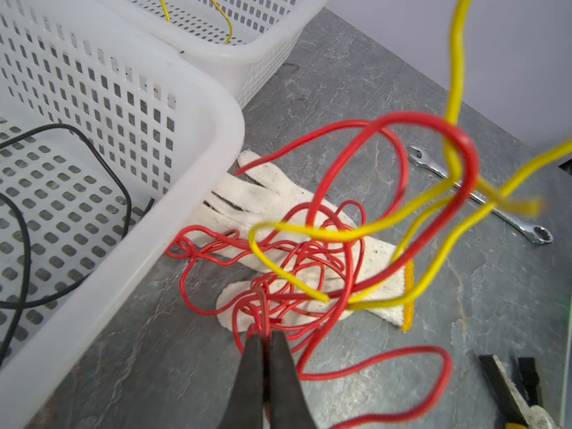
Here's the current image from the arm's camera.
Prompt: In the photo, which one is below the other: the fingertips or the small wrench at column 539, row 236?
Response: The fingertips.

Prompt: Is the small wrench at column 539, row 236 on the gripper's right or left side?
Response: Right.

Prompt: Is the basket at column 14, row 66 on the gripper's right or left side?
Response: Left.

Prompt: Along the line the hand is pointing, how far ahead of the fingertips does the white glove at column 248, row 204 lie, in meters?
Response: About 0.132 m.

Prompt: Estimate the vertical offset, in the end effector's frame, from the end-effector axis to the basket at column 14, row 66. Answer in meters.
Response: Up 0.097 m.

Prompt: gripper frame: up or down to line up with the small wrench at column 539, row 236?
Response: Down.

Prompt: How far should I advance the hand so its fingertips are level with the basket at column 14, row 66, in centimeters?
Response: About 14.7 cm.

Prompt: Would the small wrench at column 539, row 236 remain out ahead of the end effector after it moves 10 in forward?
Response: No.

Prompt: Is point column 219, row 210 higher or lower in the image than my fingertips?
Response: Higher.

